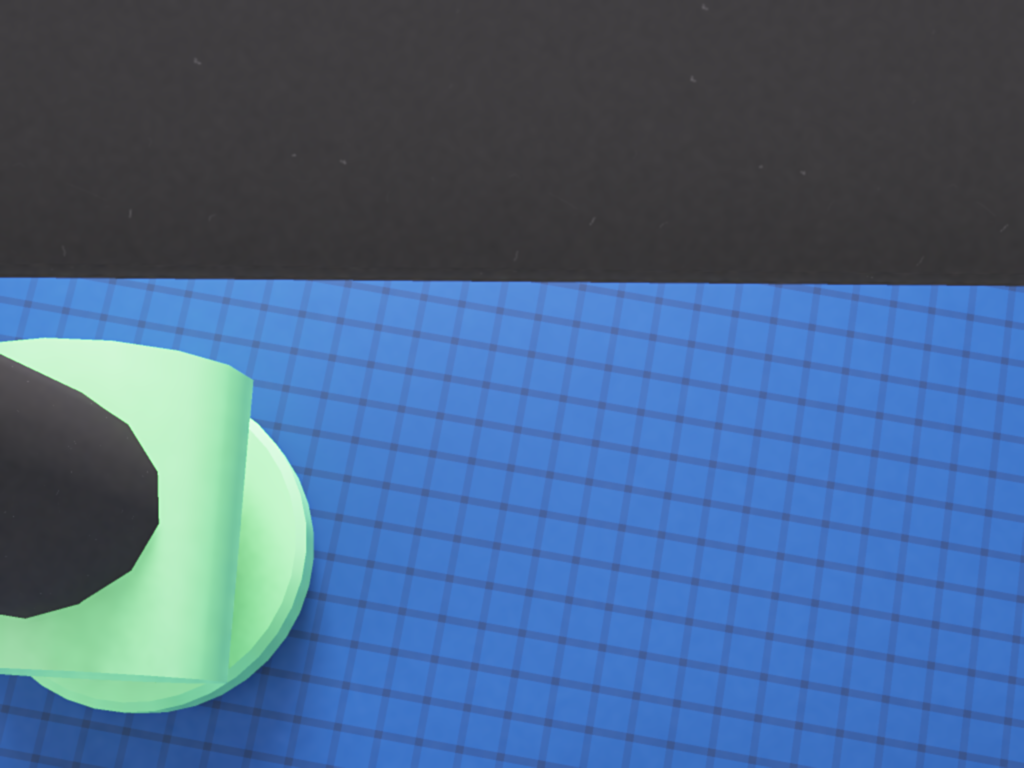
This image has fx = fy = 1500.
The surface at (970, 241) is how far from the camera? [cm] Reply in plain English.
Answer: Around 18.8cm.
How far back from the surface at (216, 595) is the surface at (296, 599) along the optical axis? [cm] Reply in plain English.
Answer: Roughly 9.0cm.
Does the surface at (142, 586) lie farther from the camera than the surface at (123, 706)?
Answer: no
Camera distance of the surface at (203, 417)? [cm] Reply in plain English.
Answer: Looks like 55.8cm.
